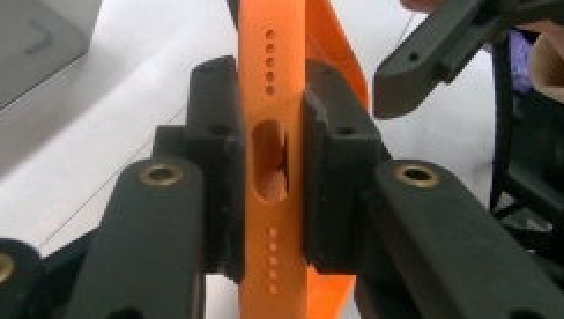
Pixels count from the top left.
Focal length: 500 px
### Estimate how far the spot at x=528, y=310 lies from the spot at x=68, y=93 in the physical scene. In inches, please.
9.7 inches

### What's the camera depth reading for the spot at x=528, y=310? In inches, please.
2.1 inches

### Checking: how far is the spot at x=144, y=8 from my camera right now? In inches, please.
12.8 inches

